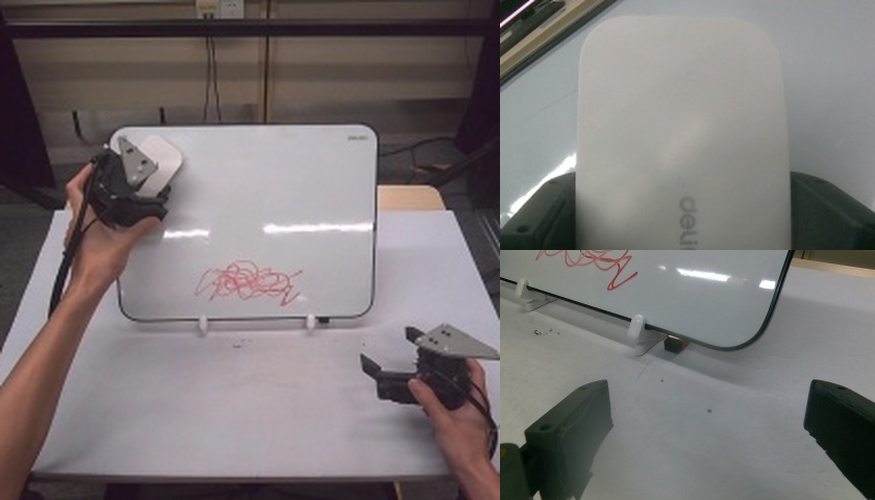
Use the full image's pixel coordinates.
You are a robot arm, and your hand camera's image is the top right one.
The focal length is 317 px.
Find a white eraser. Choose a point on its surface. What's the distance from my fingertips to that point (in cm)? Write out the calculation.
Where the fingertips would meet: pixel (679, 194), depth: about 11.4 cm
White eraser: pixel (682, 179), depth: about 8.5 cm
Ahead = object depth - fingertip depth = 8.5 - 11.4 = -2.9 cm
Right of the fingertips: about -0.2 cm
Down from the fingertips: about -0.6 cm
Distance = sqrt(ahead^2 + right^2 + down^2) = sqrt((-2.9)^2 + (-0.2)^2 + (-0.6)^2) = 3.0 cm
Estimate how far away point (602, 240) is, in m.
0.085
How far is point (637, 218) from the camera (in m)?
0.085
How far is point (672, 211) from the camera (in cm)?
8.5
